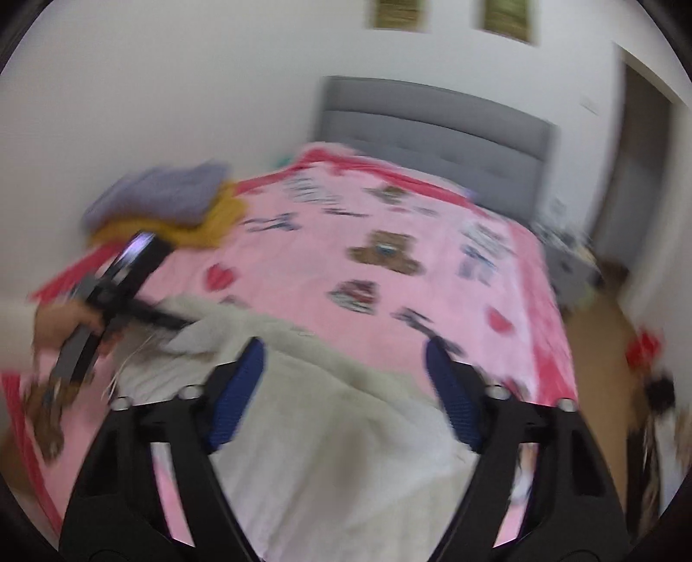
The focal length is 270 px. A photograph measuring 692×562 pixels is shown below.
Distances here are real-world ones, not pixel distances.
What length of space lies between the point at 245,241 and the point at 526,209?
1.491m

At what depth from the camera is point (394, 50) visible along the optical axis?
1.317m

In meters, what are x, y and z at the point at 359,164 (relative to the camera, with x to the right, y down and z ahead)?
(0.079, -0.576, 1.316)

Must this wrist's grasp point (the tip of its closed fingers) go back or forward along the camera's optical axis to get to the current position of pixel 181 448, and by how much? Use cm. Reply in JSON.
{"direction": "back", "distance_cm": 8.3}

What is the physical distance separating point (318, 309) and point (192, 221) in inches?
15.36

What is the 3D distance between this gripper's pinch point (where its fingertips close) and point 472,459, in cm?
28.0

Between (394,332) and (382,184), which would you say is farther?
(382,184)

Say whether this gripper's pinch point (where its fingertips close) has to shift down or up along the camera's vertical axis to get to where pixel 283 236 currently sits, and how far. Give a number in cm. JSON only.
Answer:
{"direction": "up", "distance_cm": 14.3}

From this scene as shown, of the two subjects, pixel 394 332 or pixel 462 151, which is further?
pixel 462 151

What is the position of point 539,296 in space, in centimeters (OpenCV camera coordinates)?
(59.3, 6.7, 64.7)

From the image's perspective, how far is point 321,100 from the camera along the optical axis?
1.611 m

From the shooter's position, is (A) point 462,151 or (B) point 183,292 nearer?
(B) point 183,292

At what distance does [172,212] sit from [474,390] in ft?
2.316

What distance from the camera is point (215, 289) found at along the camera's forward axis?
51.3 cm

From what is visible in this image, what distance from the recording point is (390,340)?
468 mm

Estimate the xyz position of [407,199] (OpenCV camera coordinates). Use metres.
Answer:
(0.283, -0.338, 1.143)

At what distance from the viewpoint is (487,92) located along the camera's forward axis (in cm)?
120.8

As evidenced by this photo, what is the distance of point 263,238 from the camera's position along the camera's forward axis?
70.0cm

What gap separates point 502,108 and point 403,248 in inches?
50.90

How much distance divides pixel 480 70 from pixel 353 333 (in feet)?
5.824

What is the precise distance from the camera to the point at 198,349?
0.328m

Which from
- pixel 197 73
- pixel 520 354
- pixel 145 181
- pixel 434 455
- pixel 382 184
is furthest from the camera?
pixel 382 184

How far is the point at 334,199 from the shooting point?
1021 millimetres

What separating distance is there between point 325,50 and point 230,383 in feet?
6.723

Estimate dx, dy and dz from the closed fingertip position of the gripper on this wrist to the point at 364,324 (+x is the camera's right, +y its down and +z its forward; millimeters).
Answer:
(36, 59, 368)

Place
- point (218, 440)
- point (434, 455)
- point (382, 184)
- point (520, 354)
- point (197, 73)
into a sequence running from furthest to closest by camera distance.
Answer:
point (382, 184) > point (197, 73) > point (520, 354) > point (434, 455) > point (218, 440)

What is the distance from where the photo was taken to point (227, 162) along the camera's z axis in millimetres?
1153
